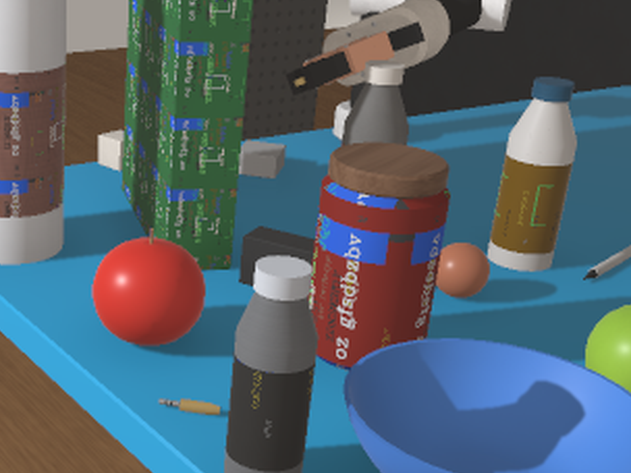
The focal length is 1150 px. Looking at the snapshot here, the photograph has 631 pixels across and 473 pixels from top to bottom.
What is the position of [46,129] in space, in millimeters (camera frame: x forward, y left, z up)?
(880, 207, 84)

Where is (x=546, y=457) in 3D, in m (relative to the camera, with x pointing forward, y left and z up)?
(0.698, -0.132, -0.129)

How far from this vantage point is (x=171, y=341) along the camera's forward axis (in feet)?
2.57

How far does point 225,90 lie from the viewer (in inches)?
34.64

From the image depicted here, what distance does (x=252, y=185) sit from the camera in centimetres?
114.1

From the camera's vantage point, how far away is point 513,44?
8.538ft

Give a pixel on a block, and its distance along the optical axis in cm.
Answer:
(262, 158), 116.1 cm

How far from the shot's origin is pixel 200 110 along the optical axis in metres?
0.88

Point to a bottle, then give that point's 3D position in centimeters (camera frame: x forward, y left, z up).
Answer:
(534,179), at (97.0, -16.9, 4.4)

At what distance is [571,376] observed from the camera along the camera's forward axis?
713 mm

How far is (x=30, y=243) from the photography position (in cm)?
90.2

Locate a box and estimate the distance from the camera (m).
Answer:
(187, 54), 0.860 m

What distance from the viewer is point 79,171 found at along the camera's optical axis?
1.14 metres
